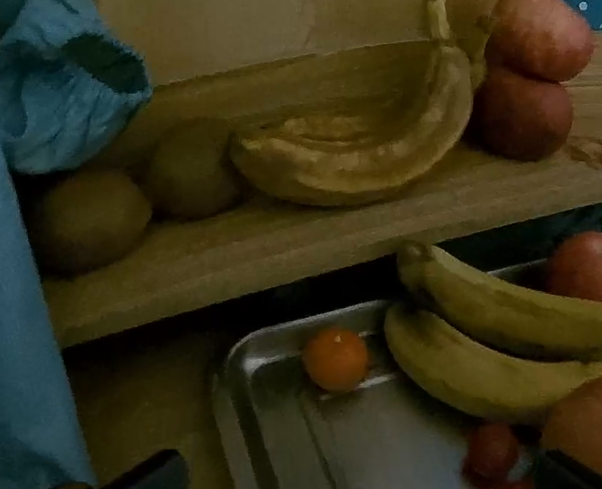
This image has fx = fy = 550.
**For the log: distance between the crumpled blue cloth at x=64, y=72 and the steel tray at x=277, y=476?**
21.6 cm.

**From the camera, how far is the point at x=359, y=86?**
32.7 cm.

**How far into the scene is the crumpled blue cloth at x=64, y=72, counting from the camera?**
23.6 cm.

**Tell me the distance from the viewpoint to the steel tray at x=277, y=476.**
23.4 cm.

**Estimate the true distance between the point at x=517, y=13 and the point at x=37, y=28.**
25.1 cm.

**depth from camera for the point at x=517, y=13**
27.8 cm.

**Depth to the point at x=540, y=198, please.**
29.7 cm.

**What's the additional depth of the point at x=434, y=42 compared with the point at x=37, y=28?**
8.0 cm.

